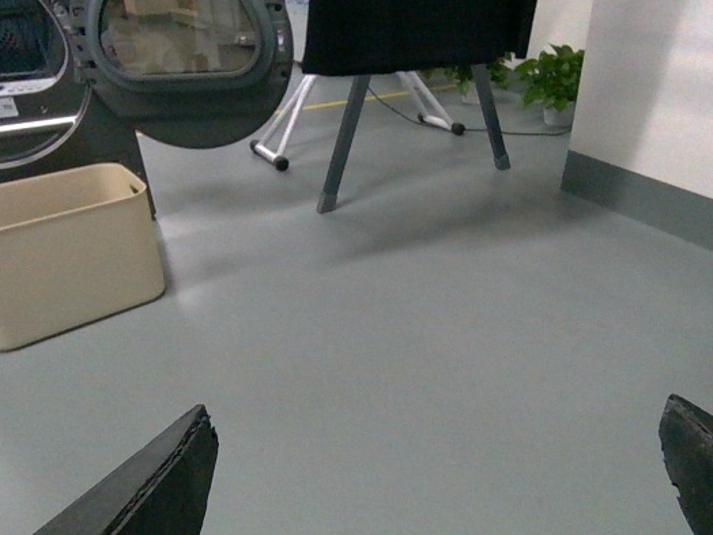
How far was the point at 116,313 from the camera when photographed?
111.9cm

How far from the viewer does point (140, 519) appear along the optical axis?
74 millimetres

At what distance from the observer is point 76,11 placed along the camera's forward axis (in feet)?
3.500

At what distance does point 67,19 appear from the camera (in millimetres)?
1089

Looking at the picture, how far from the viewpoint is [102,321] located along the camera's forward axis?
1098 mm

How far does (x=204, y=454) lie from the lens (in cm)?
9.4

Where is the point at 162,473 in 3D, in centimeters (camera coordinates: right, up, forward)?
(-2.9, -3.1, 8.0)

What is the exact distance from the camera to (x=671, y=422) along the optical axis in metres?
0.093

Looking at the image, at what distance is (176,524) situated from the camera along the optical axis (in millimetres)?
84

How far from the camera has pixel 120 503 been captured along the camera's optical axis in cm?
7.3
